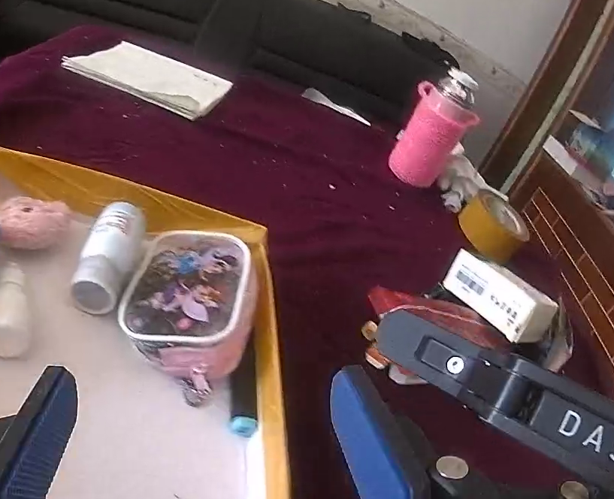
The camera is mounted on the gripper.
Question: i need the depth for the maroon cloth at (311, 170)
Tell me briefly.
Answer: Looking through the camera, the maroon cloth at (311, 170) is about 54.5cm away.

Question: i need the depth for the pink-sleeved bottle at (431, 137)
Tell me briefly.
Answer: Looking through the camera, the pink-sleeved bottle at (431, 137) is about 62.9cm away.

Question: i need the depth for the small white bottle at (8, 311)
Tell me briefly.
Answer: Looking through the camera, the small white bottle at (8, 311) is about 18.9cm away.

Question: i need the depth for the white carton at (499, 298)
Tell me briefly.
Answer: Looking through the camera, the white carton at (499, 298) is about 39.5cm away.

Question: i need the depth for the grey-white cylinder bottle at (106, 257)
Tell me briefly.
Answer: Looking through the camera, the grey-white cylinder bottle at (106, 257) is about 24.9cm away.

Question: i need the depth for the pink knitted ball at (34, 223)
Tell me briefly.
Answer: Looking through the camera, the pink knitted ball at (34, 223) is about 24.2cm away.

